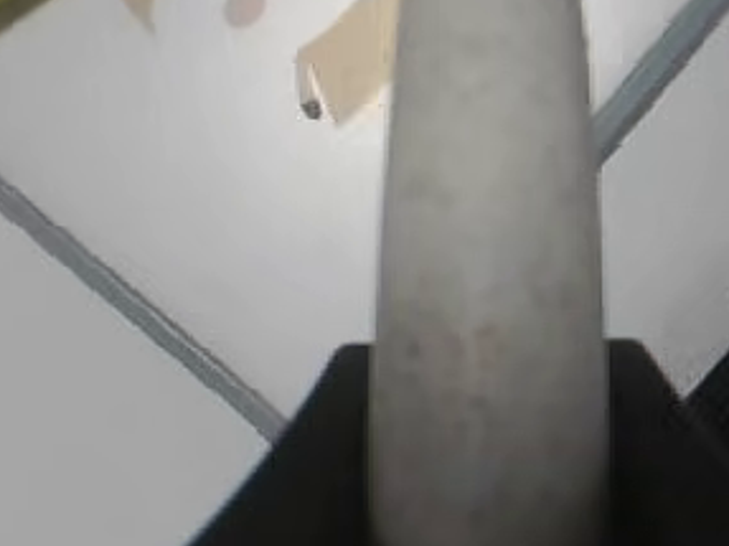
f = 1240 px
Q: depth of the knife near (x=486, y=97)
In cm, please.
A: 9.8 centimetres
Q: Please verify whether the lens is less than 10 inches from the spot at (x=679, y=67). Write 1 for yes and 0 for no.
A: 0
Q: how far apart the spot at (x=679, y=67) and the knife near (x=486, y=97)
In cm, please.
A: 26.2 centimetres
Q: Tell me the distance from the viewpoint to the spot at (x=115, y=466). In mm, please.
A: 391 millimetres
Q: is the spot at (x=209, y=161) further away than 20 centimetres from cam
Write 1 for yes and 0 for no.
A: 1
